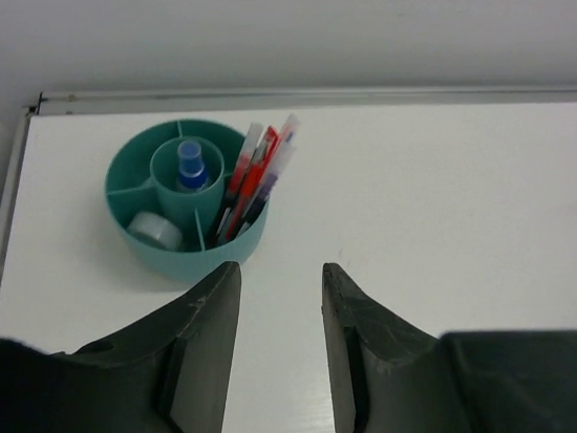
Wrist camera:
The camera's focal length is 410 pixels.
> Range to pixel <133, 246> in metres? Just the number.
0.357
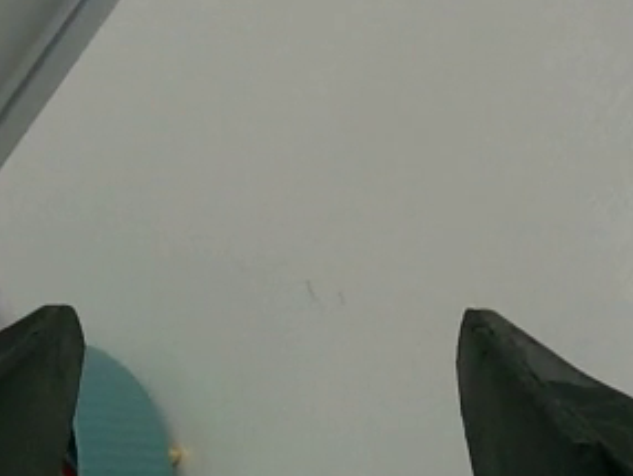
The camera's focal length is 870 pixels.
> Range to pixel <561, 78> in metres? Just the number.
0.403
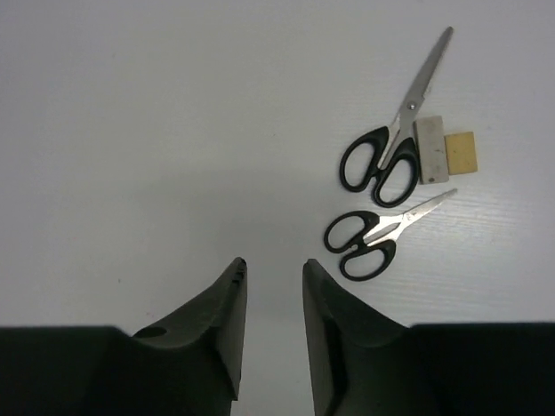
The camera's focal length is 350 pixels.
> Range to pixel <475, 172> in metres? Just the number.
0.284
